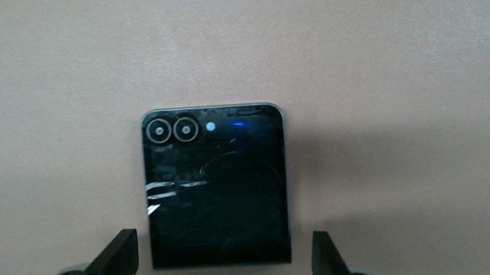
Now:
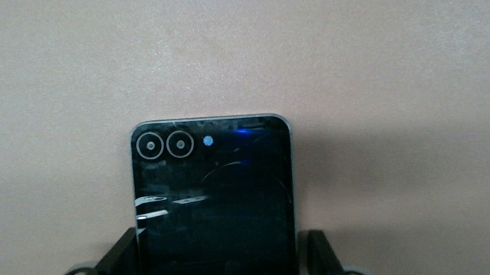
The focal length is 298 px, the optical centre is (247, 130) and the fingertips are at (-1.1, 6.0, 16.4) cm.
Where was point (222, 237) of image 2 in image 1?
[224, 213]
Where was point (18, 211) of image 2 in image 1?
[38, 192]
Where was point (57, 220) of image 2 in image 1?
[73, 199]
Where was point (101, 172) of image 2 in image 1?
[113, 156]
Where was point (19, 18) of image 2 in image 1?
[37, 16]
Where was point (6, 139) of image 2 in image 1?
[25, 126]
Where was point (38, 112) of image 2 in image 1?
[55, 101]
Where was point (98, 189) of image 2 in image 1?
[111, 171]
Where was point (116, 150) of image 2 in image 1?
[127, 136]
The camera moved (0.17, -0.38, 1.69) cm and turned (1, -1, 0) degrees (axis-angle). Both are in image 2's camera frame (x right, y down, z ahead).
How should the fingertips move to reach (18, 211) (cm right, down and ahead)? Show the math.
Match in image 1: (38, 192)
Lens distortion: small
With the camera's turn undone = (38, 192) rotated by (-1, 1, 0) degrees = (45, 197)
Disparity in x = 45 - 18 = 27 px
Pixels from centre = 45 - 247 = -202 px
Depth = (focal length × move right - pixels from centre × move ahead) / disparity = (298 × 0.17 - (-202) × 1.69) / 27 = (50.66 - (-341.38)) / 27 = 392.04 / 27 = 14.5 cm
Right of the camera ≈ -11.3 cm
Down from the camera ≈ 4.0 cm
Offset = (right, down, depth) - fingertips = (-11.3, 4.0, 14.5) - (-1.1, 6.0, 16.4) = (-10.2, -2.0, -1.9) cm
Between the fingers? no
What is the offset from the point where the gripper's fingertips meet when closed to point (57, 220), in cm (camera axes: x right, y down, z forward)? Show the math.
Match in image 1: (73, 199)
Lens distortion: small
With the camera's turn undone = (73, 199) rotated by (-1, 1, 0) degrees = (79, 204)
Disparity in x = 79 - 57 = 22 px
Pixels from centre = 79 - 247 = -168 px
Depth = (focal length × move right - pixels from centre × move ahead) / disparity = (298 × 0.17 - (-168) × 1.69) / 22 = (50.66 - (-283.92)) / 22 = 334.58 / 22 = 15.2 cm
Right of the camera = (x - centre x) × depth / focal length = (57 - 247) × 15.2 / 298 = -9.7 cm
Down from the camera = (y - centre y) × depth / focal length = (220 - 130) × 15.2 / 298 = 4.6 cm
Offset = (right, down, depth) - fingertips = (-9.7, 4.6, 15.2) - (-1.1, 6.0, 16.4) = (-8.6, -1.4, -1.2) cm
Between the fingers? no
